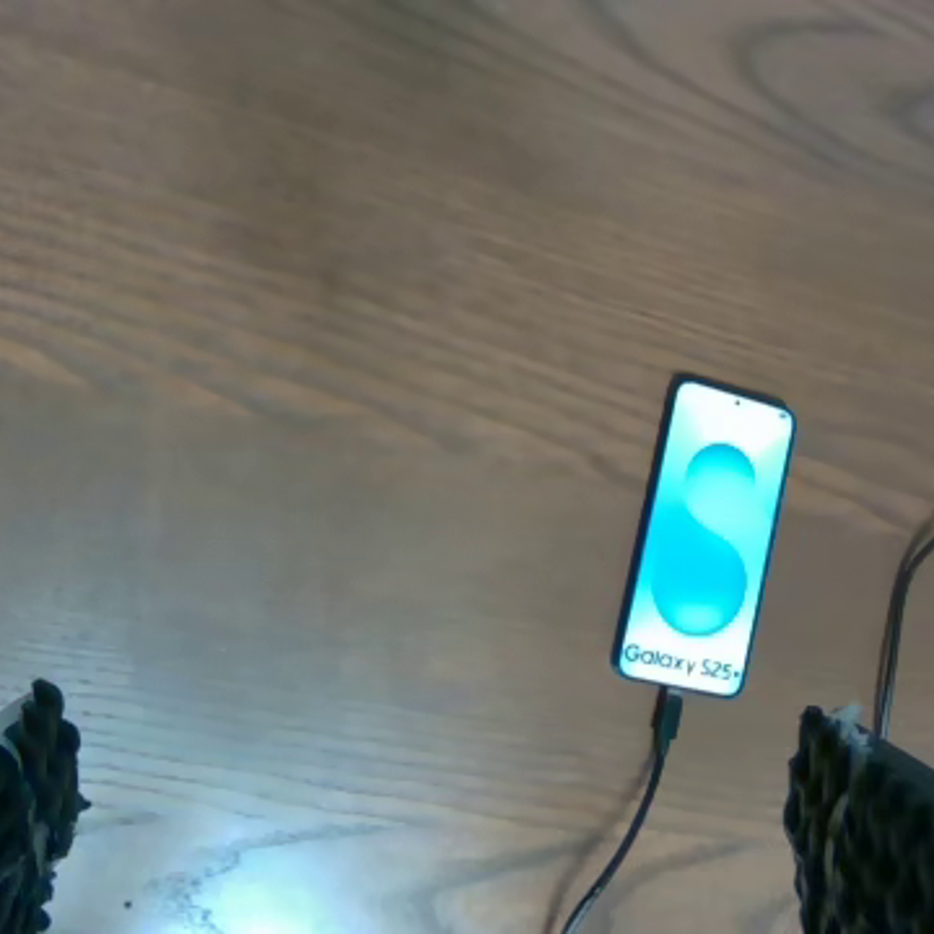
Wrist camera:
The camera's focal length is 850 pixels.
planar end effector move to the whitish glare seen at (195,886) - 110 millimetres to the left, 262 millimetres down
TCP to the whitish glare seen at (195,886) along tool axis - 185 millimetres
